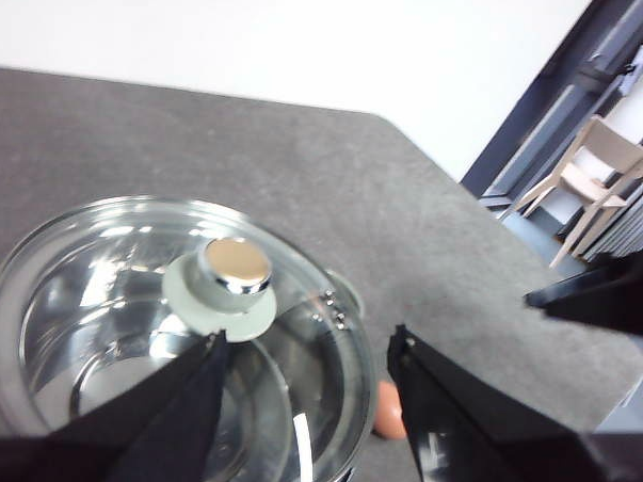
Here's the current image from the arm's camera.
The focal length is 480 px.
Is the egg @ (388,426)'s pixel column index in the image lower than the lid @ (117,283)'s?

no

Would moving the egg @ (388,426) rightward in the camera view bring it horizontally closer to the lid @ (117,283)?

no

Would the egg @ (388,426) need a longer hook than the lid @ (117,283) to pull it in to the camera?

no

